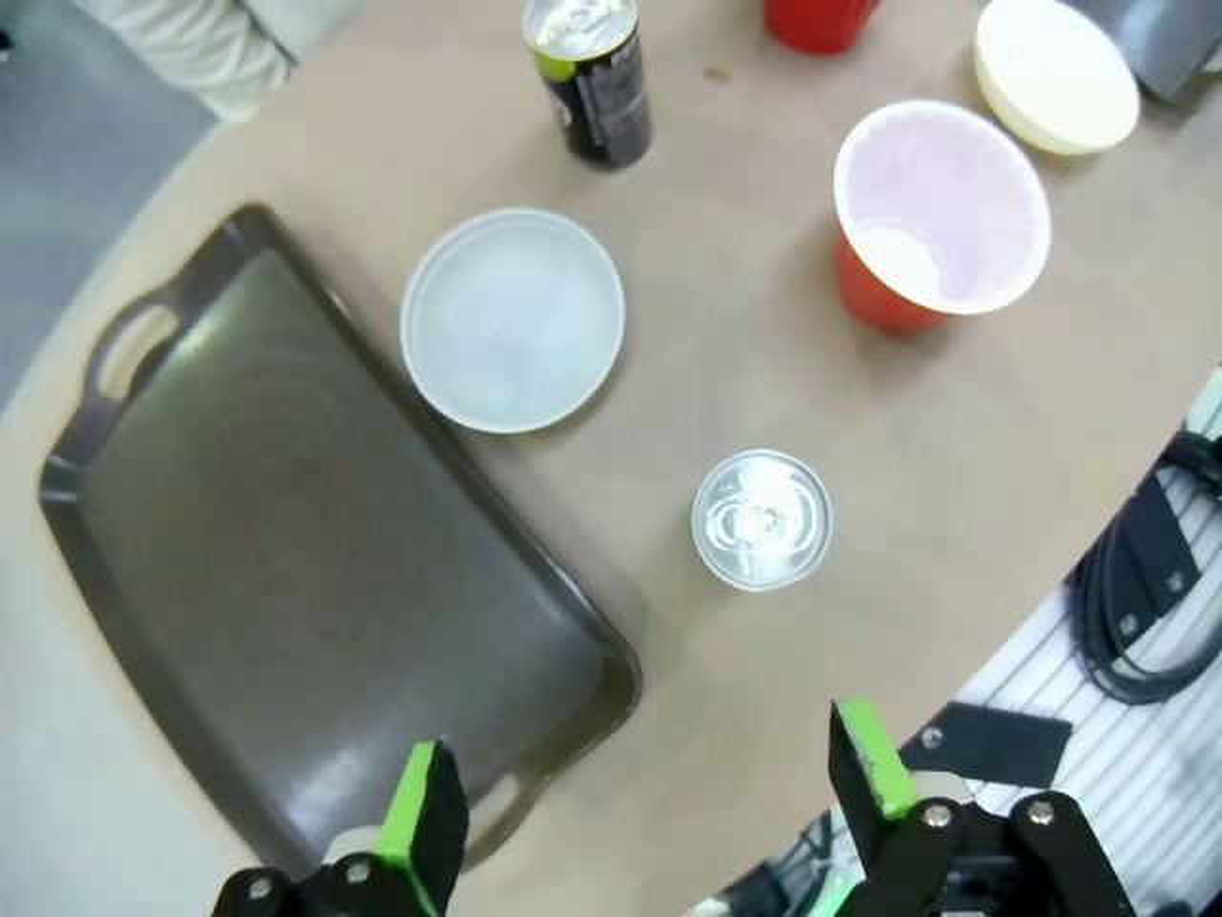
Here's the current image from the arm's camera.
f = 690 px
**depth of the white bowl seen at 512,318
No need to be exact. Say it as you would aloud.**
Thirty-five centimetres

**What distance is there between the white bowl seen at 512,318 and the slim black can seen at 594,73? No need to be exact. Say it as you would aloud.**
Thirteen centimetres

**Tell me if the white bowl seen at 512,318 would slide into a 5 centimetres opening without touching the sides. Return a boolean.**
False

